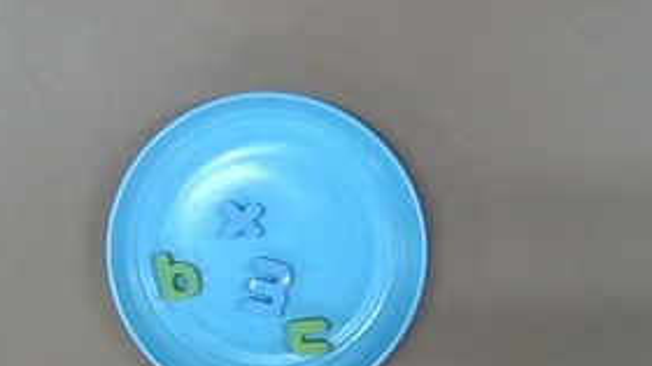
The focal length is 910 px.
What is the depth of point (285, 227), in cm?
58.3
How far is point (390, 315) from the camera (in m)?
0.573
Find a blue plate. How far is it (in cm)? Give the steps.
Position in the image: (268, 224)
Edge pixels: (108, 251), (427, 251)
Span in the image = 427 − 108 = 319 px
Real span ≈ 20.0 cm
Depth = focal length × real span ÷ span in the image = 910 × 20.0 ÷ 319 = 57.1 cm
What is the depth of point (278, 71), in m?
0.583
